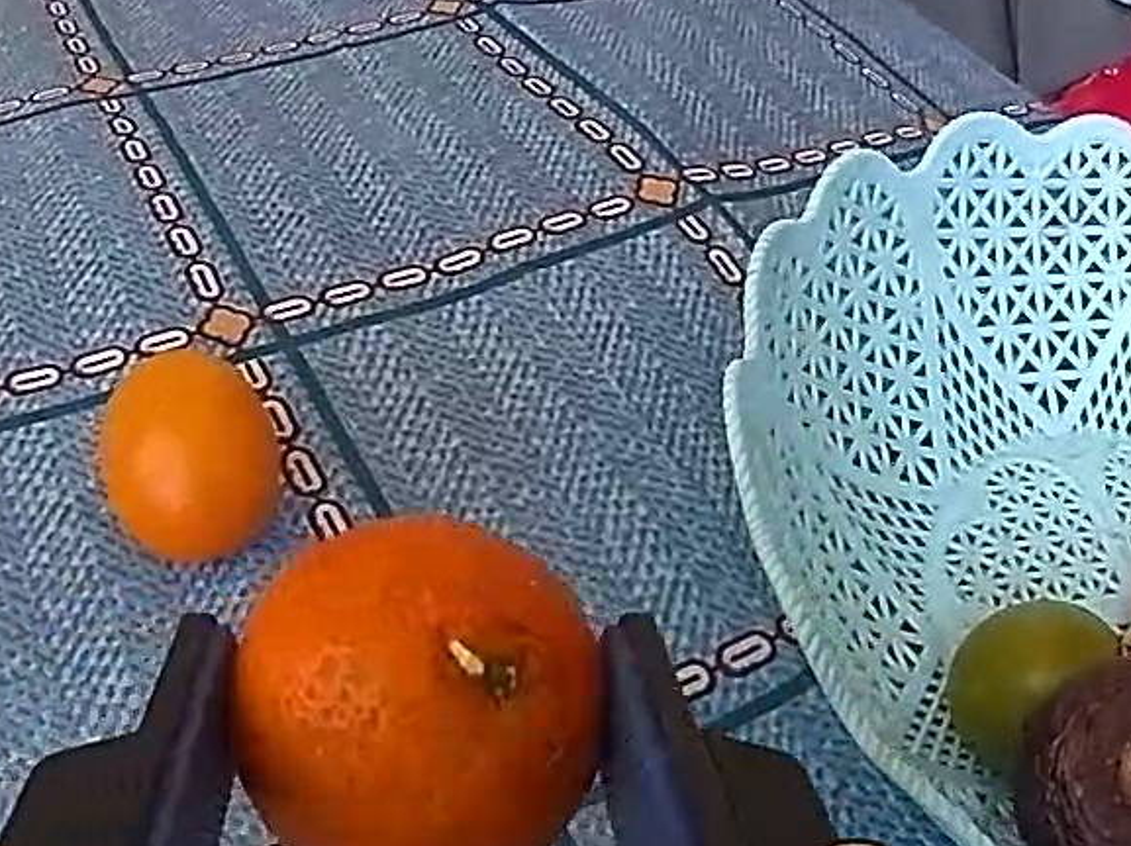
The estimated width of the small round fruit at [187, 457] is 3 centimeters.
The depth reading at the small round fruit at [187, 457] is 22 centimeters.
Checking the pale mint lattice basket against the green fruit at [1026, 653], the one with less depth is the green fruit.
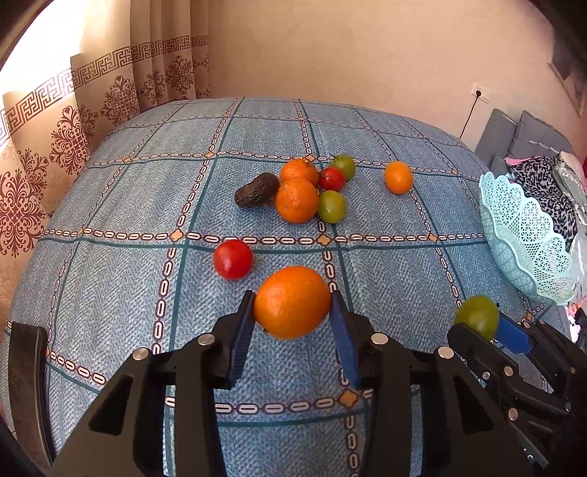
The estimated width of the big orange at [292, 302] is 4 centimeters.
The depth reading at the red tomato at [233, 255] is 15 centimeters.
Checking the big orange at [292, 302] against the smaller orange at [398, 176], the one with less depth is the big orange.
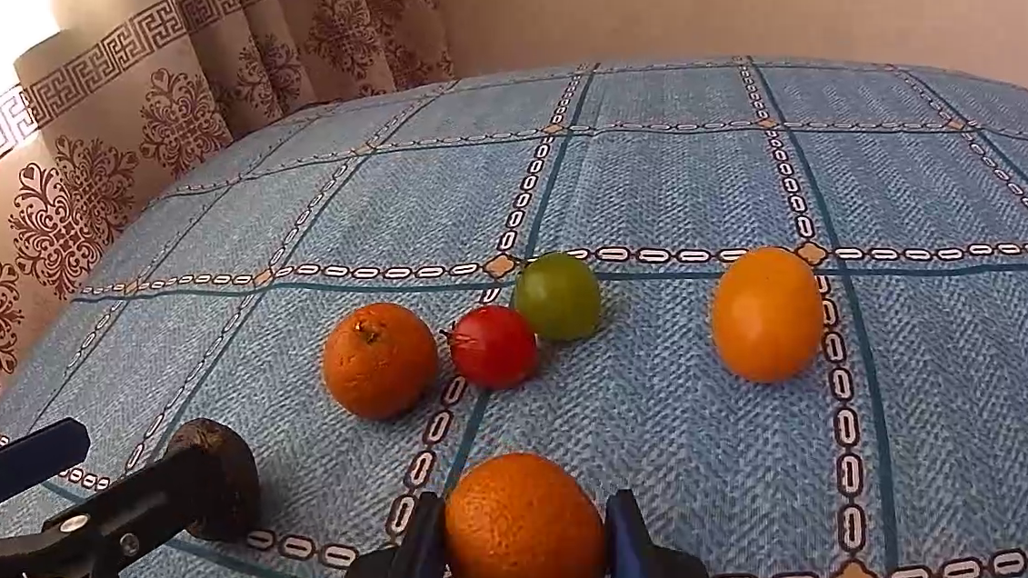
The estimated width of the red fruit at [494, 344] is 3 centimeters.
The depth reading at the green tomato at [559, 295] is 18 centimeters.
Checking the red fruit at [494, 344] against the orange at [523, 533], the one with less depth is the orange.
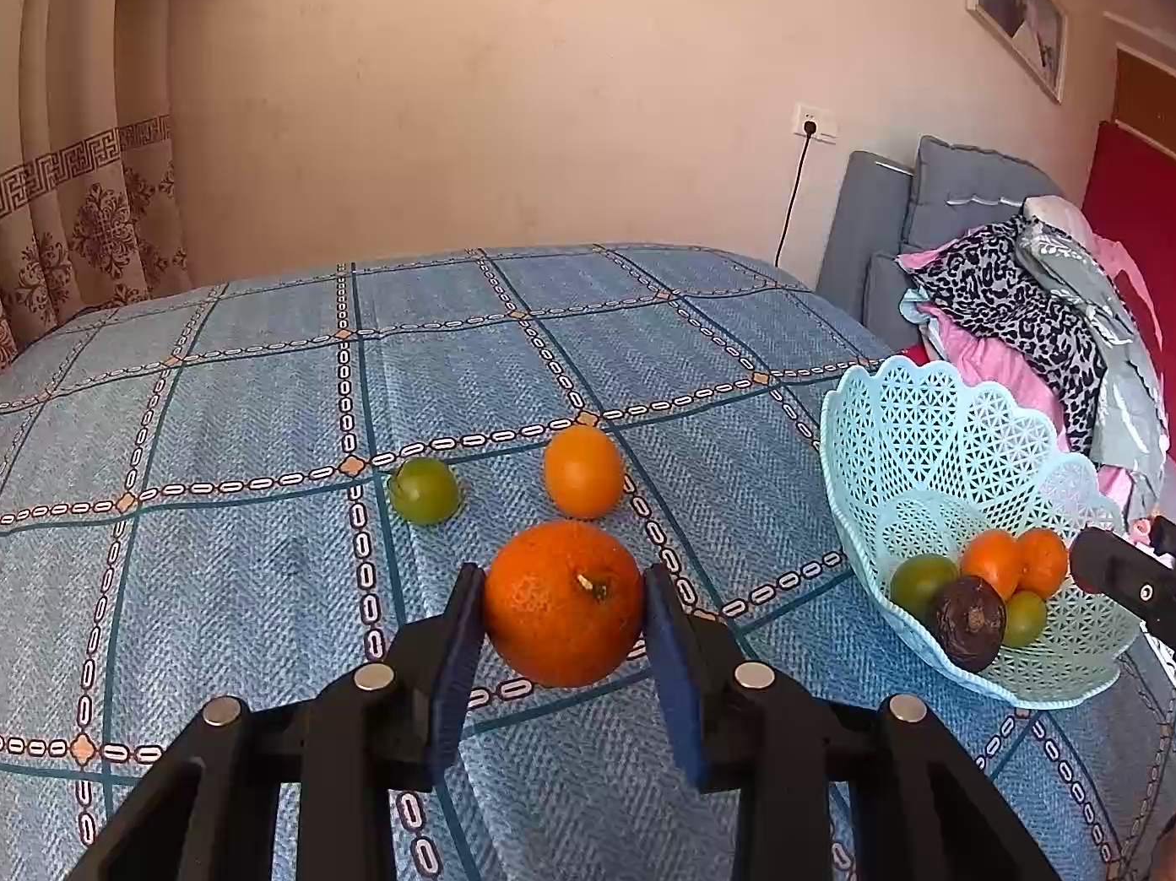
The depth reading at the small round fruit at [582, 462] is 22 centimeters.
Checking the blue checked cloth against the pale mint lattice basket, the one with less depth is the blue checked cloth.
